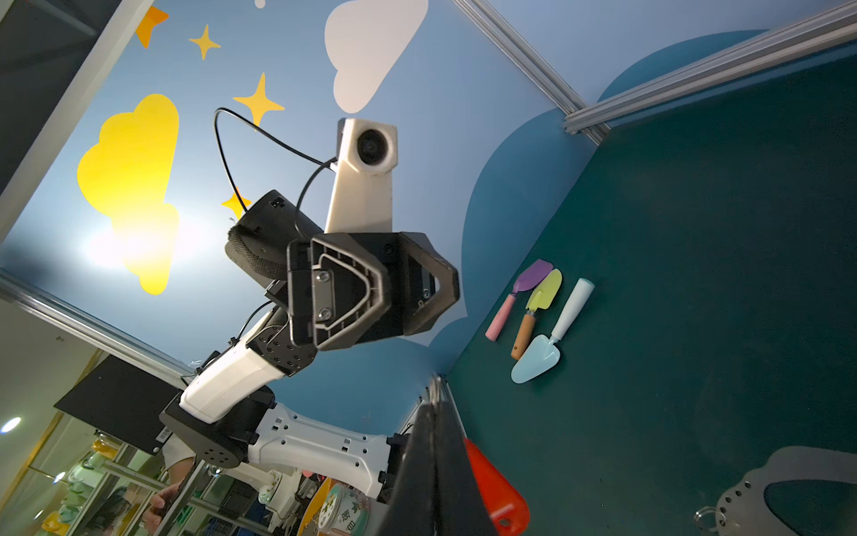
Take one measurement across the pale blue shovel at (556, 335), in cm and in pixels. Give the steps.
Actual size ≈ 19.0 cm
Opposite edges: (520, 383), (594, 287)
Apparent size = √((594 − 520)² + (383 − 287)²) = 121 px
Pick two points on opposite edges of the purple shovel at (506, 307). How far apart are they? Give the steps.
Actual size ≈ 20.1 cm
Opposite edges: (485, 334), (545, 260)
Apparent size = √((545 − 485)² + (334 − 260)²) = 95 px
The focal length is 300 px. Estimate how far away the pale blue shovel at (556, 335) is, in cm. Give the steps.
Distance from the camera = focal length × actual size / apparent size = 300 × 19.0 / 121 = 47.1 cm
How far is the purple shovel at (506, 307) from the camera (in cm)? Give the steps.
Distance from the camera = focal length × actual size / apparent size = 300 × 20.1 / 95 = 63.5 cm
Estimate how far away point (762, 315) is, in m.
0.302
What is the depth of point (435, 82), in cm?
70.4
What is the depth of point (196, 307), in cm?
69.0
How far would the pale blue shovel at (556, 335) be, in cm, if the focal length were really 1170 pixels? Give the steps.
Distance from the camera = focal length × actual size / apparent size = 1170 × 19.0 / 121 = 183.7 cm
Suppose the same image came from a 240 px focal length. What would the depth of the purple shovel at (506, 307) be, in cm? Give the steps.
Distance from the camera = focal length × actual size / apparent size = 240 × 20.1 / 95 = 50.8 cm
